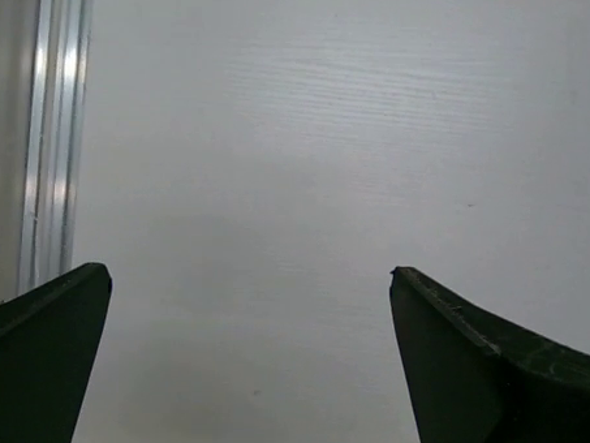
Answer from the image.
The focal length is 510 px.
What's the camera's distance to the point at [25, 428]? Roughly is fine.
4 inches
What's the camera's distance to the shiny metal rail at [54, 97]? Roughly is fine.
16 inches
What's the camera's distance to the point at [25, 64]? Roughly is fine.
16 inches
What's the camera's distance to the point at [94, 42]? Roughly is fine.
15 inches
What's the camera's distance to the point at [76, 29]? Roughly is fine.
15 inches
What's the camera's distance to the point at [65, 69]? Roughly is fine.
15 inches
